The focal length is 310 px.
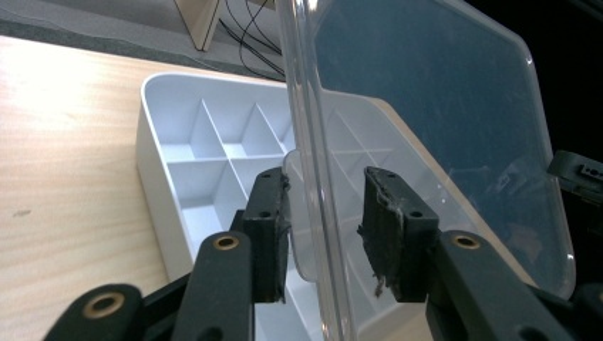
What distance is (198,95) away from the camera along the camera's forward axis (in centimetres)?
28.3

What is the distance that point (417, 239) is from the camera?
0.238 feet

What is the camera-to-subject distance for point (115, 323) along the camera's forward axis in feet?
0.16

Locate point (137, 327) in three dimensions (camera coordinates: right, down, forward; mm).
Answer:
(-29, 28, 55)

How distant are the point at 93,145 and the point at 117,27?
4.167 ft

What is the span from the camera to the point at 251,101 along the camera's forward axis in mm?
319

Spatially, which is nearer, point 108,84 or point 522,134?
point 522,134

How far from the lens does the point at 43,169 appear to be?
0.23 metres

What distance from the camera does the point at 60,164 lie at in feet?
0.80

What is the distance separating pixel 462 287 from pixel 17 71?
1.227ft

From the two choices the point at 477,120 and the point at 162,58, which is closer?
the point at 477,120

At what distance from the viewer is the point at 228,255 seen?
65 mm

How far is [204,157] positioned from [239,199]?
0.07m

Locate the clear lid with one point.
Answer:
(433, 134)

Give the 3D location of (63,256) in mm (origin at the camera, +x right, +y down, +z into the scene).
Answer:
(-159, 58, 205)

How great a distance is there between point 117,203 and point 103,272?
2.22 inches

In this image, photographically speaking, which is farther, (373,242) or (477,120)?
(477,120)

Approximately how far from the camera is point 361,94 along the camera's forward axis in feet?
0.52
